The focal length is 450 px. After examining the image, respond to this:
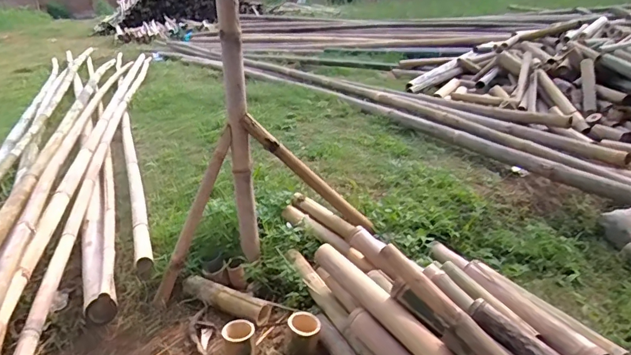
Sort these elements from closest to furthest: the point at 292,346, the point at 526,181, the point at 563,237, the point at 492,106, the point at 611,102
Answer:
1. the point at 292,346
2. the point at 563,237
3. the point at 526,181
4. the point at 611,102
5. the point at 492,106

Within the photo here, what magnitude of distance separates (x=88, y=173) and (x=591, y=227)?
186.5 centimetres

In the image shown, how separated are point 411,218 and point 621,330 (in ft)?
2.081

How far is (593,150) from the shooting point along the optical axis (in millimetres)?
1893

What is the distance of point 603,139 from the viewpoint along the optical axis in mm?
1983

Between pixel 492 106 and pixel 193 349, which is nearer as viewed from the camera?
pixel 193 349

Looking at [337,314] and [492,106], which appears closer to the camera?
[337,314]

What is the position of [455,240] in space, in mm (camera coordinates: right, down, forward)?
(461, 206, 1511)

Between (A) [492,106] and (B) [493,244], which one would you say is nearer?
(B) [493,244]

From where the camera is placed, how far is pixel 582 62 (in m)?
2.345

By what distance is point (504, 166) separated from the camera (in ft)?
6.326

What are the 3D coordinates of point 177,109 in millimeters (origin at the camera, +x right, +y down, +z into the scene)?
(-851, -417, 2775)

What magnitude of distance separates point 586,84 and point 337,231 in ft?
5.198

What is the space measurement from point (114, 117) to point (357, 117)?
54.61 inches

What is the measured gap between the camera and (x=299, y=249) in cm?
145.9

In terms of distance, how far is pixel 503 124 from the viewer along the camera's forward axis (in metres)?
2.211

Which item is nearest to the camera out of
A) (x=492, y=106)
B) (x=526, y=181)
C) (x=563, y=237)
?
(x=563, y=237)

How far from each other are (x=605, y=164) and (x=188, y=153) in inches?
69.89

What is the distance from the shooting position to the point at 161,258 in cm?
135.7

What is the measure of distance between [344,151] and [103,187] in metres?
1.062

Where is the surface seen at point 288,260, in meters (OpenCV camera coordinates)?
(-0.084, 0.261, 1.424)

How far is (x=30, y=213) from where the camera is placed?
1.359m

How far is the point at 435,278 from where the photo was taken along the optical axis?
115.0cm
